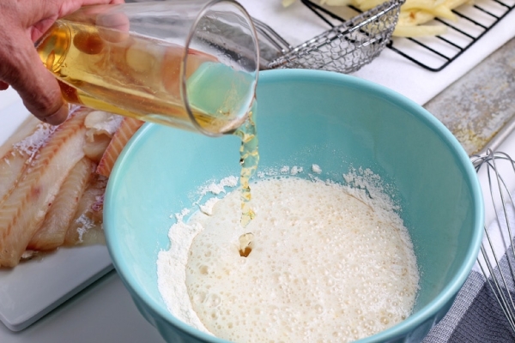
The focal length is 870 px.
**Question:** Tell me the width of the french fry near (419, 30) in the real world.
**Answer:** 1.2 cm

